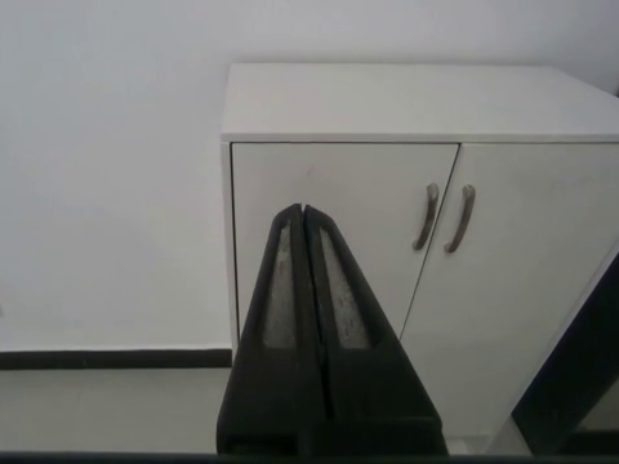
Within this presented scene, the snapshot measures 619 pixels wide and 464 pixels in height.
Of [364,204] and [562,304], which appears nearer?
[364,204]

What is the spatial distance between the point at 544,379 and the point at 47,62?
3.218ft

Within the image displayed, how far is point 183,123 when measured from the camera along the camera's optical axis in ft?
2.019

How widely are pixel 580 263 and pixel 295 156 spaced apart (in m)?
0.377

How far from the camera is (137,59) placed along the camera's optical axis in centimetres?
55.6

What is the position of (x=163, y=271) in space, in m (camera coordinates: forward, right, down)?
(0.772, -0.274, 0.074)

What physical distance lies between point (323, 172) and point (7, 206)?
567mm

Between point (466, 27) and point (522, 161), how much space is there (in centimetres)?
26.3

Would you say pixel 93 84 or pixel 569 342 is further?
pixel 569 342

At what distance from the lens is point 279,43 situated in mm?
572

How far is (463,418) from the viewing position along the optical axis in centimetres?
73.4

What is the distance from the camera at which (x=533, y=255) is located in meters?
0.516

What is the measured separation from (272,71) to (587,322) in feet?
2.102

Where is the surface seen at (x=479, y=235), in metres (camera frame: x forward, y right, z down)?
(0.486, 0.184, 0.004)

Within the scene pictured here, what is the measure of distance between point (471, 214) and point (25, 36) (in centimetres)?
58.8

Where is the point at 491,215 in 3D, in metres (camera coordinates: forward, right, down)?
(0.472, 0.192, -0.017)

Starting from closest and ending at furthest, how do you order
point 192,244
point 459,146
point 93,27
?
point 459,146, point 93,27, point 192,244

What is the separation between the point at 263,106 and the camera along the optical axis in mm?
430

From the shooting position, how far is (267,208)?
41.8 centimetres

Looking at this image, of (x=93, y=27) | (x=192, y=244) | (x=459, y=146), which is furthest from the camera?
(x=192, y=244)

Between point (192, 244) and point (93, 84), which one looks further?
point (192, 244)

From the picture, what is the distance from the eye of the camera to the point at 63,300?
30.96 inches

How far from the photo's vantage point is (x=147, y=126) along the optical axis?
61.1 cm
